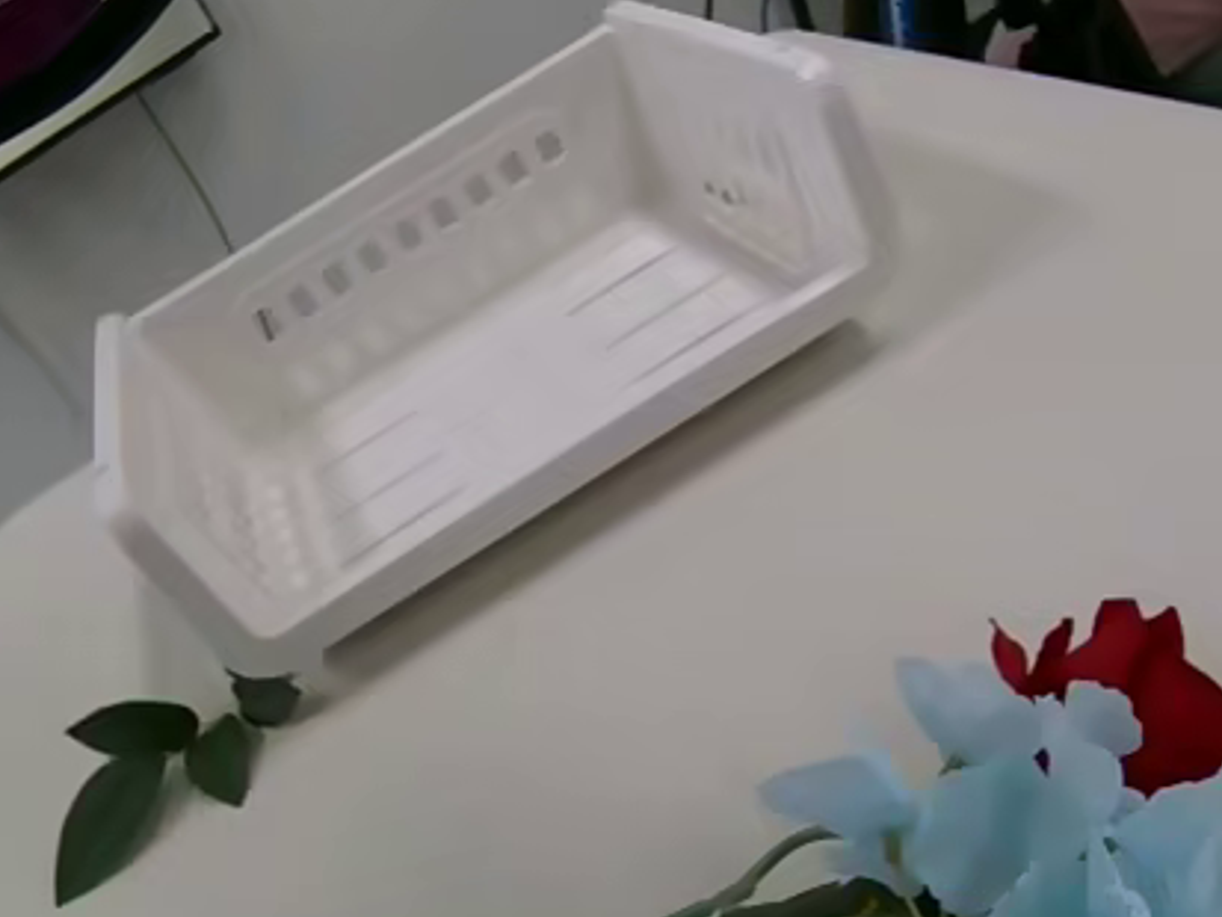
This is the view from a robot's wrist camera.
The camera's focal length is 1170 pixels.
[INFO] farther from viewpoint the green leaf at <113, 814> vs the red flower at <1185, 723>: green leaf
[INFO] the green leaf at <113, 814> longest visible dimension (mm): 73
